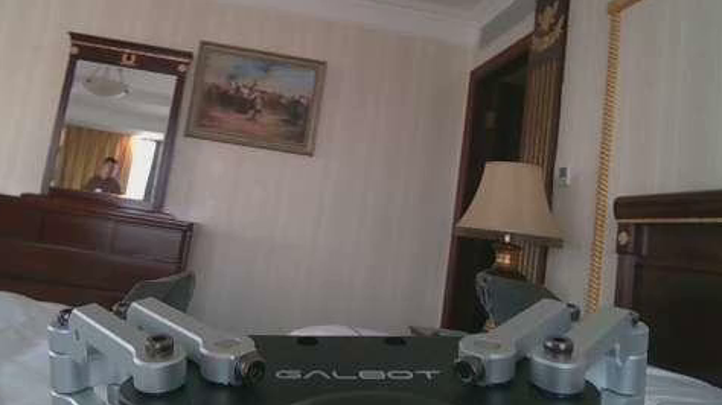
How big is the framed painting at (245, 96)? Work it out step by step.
Physical size ≈ 80.4 cm
Edges: (192, 88), (318, 108)
Size in pixels = √((318 - 192)² + (108 - 88)²) = 128 px
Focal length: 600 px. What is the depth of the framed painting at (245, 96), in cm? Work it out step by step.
Distance from the camera = focal length · physical size / size in pixels = 600 · 80.4 / 128 = 376.9 cm
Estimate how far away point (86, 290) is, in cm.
305.5
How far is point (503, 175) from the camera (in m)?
2.479
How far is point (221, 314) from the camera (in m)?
3.557
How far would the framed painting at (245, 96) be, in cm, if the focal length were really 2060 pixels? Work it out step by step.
Distance from the camera = focal length · physical size / size in pixels = 2060 · 80.4 / 128 = 1293.9 cm
